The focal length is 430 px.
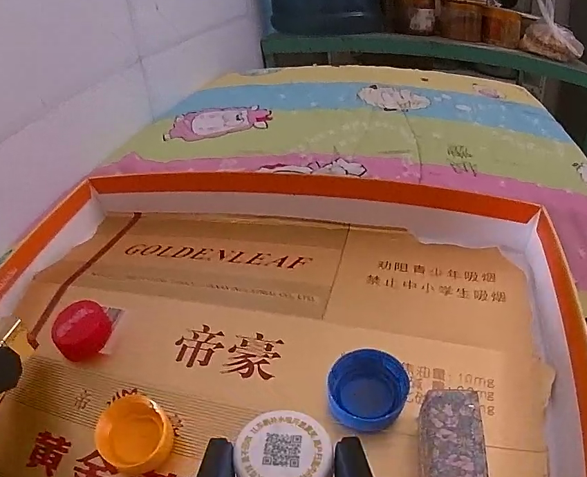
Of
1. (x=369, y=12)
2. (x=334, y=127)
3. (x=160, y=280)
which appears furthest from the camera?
(x=369, y=12)

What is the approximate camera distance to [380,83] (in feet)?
1.793

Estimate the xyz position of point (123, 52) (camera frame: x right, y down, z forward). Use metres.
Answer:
(-0.196, -0.235, 0.448)

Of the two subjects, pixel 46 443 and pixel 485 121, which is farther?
pixel 485 121

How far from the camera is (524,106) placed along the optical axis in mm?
490

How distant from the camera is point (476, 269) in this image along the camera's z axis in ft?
0.706

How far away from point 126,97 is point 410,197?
0.380 meters

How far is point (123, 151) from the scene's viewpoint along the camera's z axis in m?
0.425

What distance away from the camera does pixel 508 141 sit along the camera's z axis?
1.251 ft

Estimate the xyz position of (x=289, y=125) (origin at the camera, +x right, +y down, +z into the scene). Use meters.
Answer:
(-0.004, -0.116, 0.421)

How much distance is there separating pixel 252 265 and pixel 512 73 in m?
1.636

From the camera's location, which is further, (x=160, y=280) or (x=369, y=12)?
(x=369, y=12)

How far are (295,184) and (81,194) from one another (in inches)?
6.04

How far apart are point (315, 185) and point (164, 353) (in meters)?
0.129

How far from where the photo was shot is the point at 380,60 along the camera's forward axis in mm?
958

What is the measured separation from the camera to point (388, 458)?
0.443 feet

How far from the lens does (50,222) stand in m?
0.250

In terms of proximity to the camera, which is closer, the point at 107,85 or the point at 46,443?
the point at 46,443

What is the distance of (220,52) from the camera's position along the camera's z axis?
716 millimetres

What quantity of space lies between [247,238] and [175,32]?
0.461 metres

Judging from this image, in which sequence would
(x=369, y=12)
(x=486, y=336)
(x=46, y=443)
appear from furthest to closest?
(x=369, y=12) > (x=486, y=336) > (x=46, y=443)

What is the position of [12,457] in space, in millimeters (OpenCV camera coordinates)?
(-128, 90, 141)

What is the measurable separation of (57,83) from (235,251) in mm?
278
